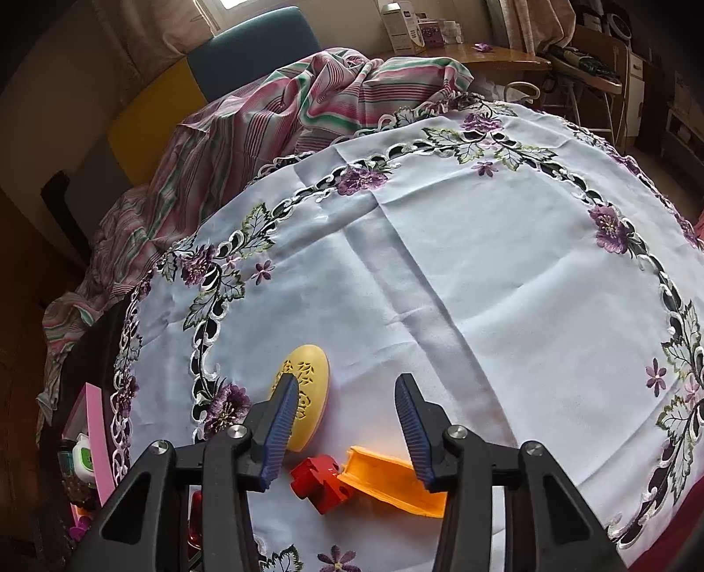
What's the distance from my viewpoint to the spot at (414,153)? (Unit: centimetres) 28.5 cm
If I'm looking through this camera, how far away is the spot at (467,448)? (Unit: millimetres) 66 mm
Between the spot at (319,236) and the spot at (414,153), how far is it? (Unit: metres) 0.163 m
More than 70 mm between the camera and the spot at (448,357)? yes
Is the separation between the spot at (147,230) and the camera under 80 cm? yes
